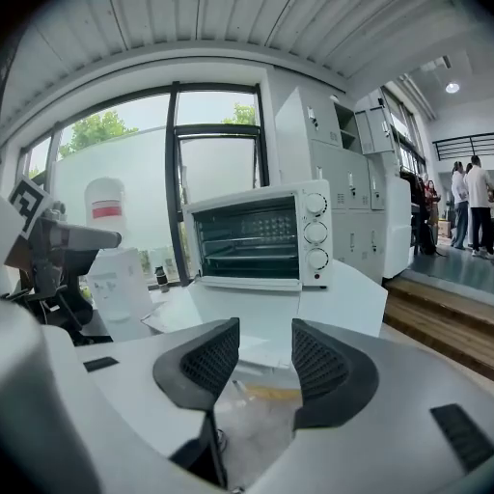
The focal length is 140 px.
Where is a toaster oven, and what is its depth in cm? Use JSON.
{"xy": [267, 237], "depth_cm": 61.0}
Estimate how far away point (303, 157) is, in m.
0.815
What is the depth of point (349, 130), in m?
0.948
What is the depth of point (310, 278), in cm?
33.5
